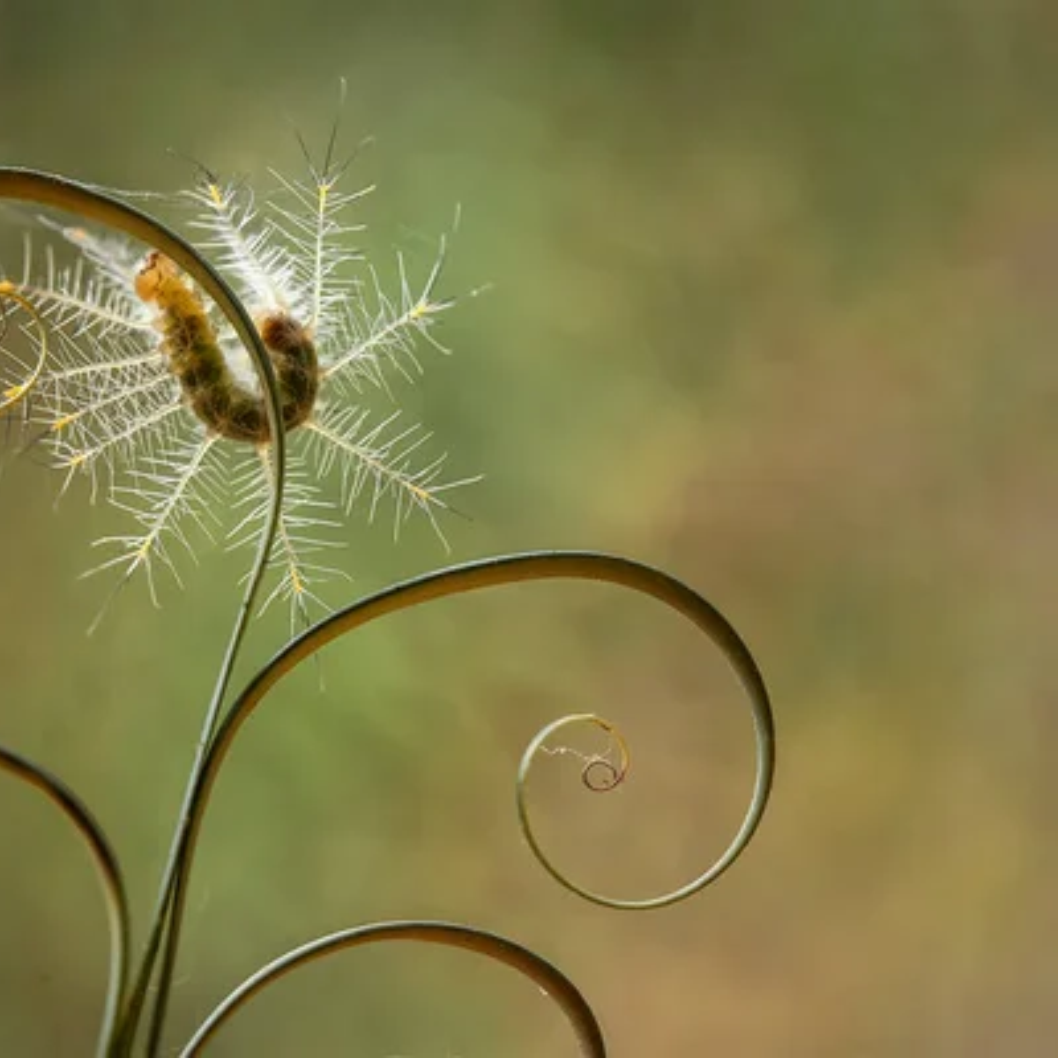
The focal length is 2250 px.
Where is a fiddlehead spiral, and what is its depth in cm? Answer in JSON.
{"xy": [456, 588], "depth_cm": 15.2}
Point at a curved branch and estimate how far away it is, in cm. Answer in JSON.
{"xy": [236, 318], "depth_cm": 14.9}
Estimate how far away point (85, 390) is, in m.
0.183
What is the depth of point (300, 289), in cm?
18.3
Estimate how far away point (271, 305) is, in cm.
18.0
